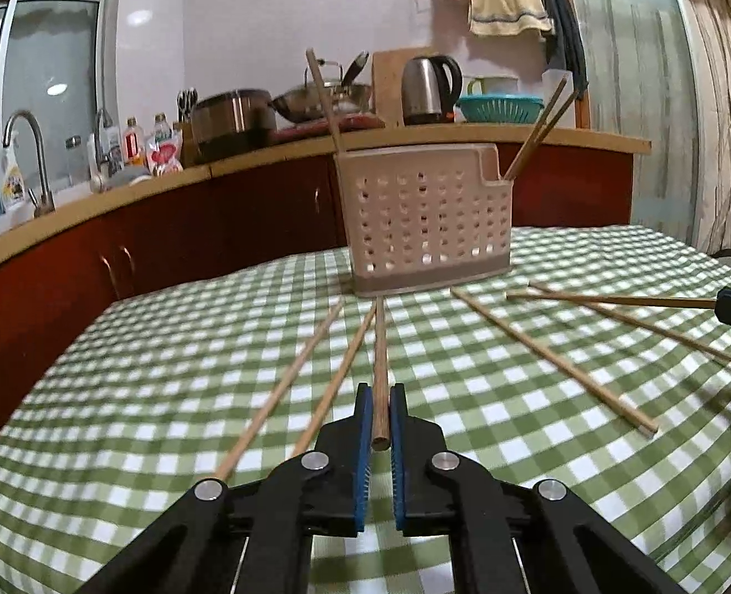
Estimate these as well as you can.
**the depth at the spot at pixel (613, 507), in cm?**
10.5cm.

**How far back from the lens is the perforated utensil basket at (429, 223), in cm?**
32.5cm.

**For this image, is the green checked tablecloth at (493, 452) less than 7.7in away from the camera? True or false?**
True.

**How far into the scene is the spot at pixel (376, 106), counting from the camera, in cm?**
112.6cm.

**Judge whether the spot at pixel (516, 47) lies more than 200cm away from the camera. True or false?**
False.

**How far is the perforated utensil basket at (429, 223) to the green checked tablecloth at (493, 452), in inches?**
8.9in.

